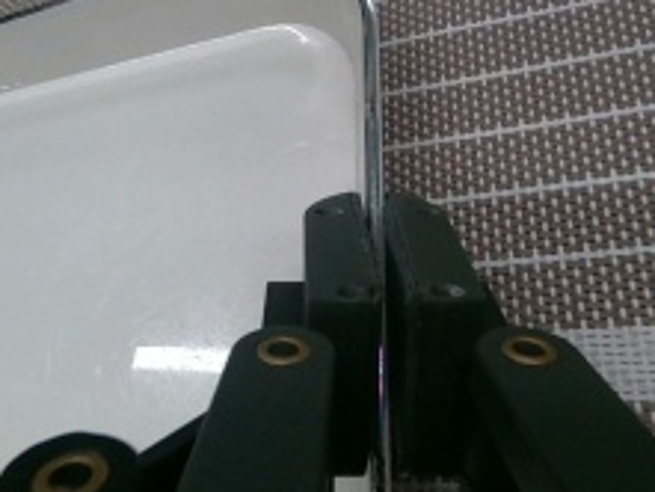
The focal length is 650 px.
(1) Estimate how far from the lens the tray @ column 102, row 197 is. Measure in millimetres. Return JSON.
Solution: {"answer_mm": 142}
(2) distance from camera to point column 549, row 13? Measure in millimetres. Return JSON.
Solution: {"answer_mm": 125}
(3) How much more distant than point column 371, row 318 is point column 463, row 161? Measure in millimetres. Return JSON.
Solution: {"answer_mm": 46}
